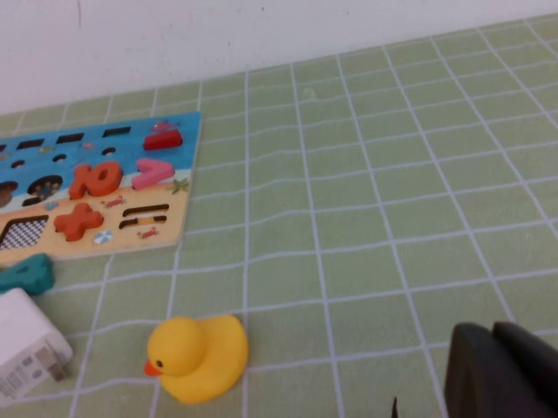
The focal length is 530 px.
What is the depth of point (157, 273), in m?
0.355
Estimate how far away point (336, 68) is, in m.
0.526
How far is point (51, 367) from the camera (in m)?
0.301
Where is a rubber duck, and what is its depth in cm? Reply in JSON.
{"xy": [198, 355], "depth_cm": 27.3}
